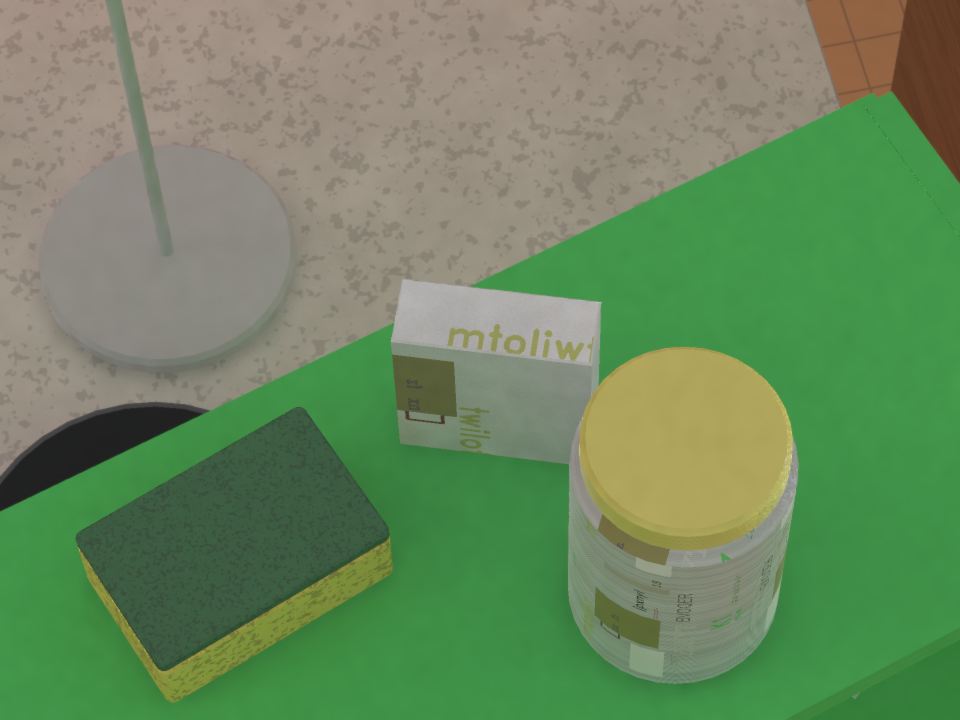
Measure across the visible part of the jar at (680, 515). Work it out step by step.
True size ≈ 7.8 cm
Edge pixels: (569, 510), (790, 520)
Size in pixels = √((790 - 569)² + (520 - 510)²) = 221 px
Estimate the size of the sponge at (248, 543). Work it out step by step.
True size ≈ 10.3 cm
Edge pixels: (117, 622), (354, 481)
Size in pixels = √((354 - 117)² + (622 - 481)²) = 276 px
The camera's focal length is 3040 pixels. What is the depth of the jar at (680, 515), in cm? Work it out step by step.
Distance = focal length × true size / size in pixels = 3040 × 7.8 / 221 = 107.3 cm
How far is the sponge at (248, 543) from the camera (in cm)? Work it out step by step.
Distance = focal length × true size / size in pixels = 3040 × 10.3 / 276 = 113.4 cm
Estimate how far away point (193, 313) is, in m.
1.782
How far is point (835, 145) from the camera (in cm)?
125.7
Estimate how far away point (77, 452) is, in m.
1.696
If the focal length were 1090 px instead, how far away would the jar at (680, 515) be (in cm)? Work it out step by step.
Distance = focal length × true size / size in pixels = 1090 × 7.8 / 221 = 38.5 cm
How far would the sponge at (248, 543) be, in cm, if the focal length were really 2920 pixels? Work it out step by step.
Distance = focal length × true size / size in pixels = 2920 × 10.3 / 276 = 109.0 cm
